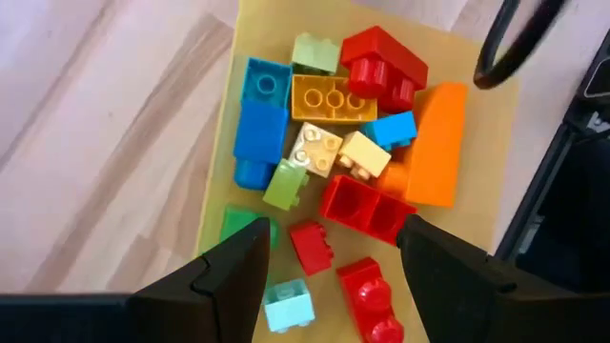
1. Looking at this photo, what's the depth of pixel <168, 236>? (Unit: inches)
9.1
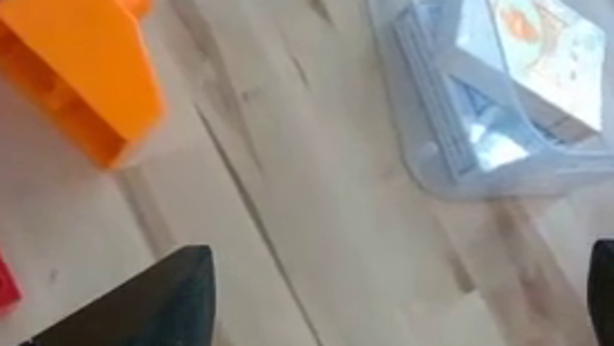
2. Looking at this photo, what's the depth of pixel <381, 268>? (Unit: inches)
12.4
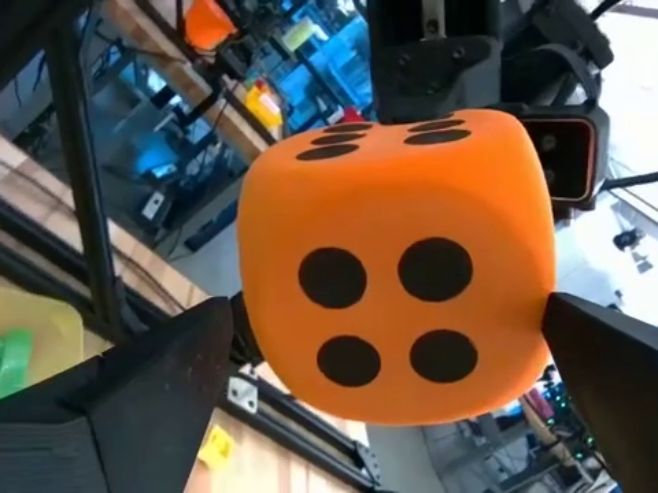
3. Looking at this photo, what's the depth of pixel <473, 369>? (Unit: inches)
4.3
